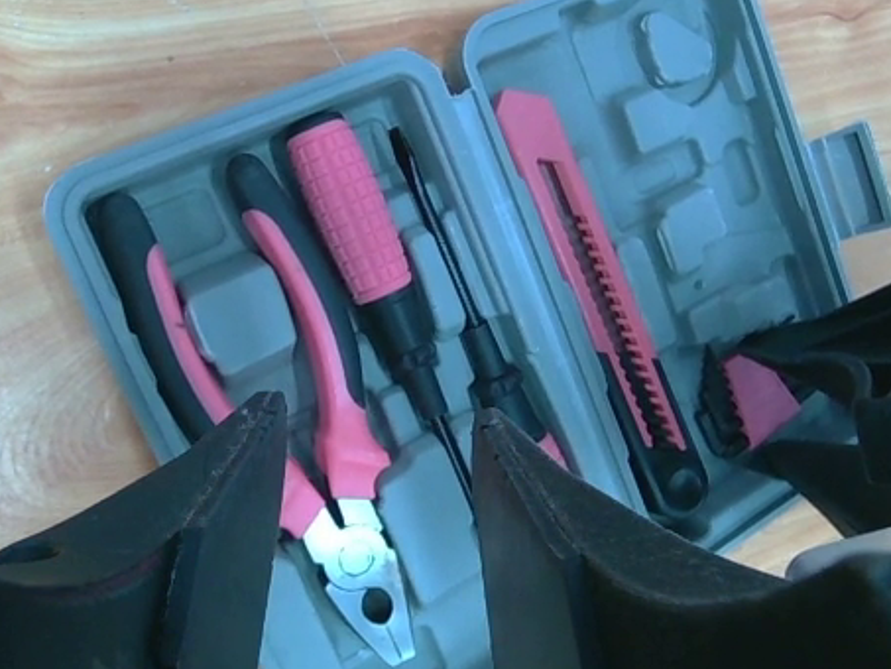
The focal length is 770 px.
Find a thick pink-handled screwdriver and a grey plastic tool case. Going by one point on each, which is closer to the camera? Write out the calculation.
Thick pink-handled screwdriver: at (339, 185), depth ≈ 22.3 cm
Grey plastic tool case: at (650, 54), depth ≈ 27.2 cm
Depths: 22.3 < 27.2
Closer: thick pink-handled screwdriver
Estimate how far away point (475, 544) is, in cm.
24.6
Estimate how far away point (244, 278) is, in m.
0.219
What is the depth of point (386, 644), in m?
0.234
